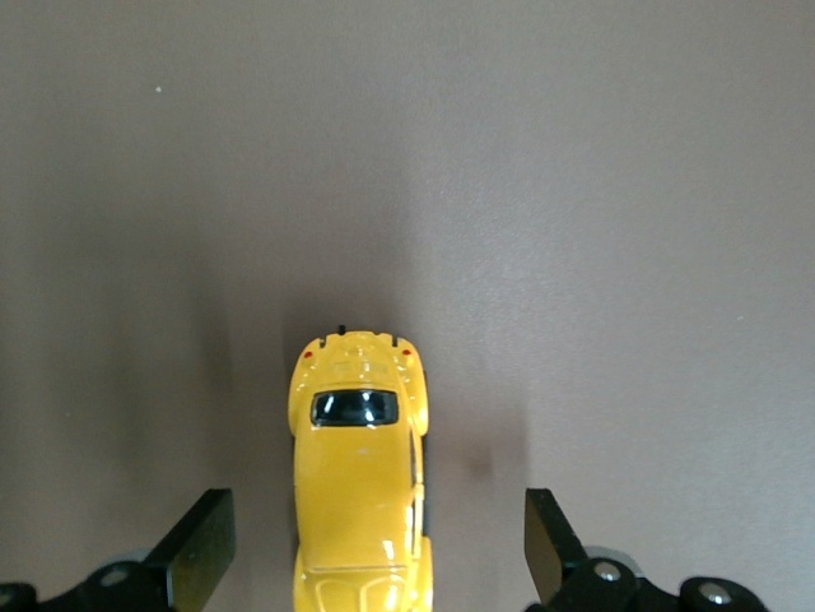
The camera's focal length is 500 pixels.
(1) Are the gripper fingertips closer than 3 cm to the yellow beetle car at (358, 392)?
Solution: No.
